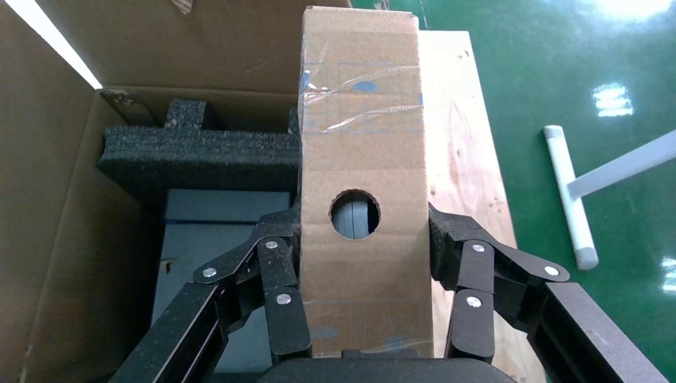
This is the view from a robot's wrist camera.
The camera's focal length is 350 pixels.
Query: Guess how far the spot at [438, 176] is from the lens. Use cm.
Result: 107.5 cm
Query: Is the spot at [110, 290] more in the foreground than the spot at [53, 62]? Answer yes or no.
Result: No
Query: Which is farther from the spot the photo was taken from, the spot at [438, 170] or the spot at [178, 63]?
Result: The spot at [438, 170]
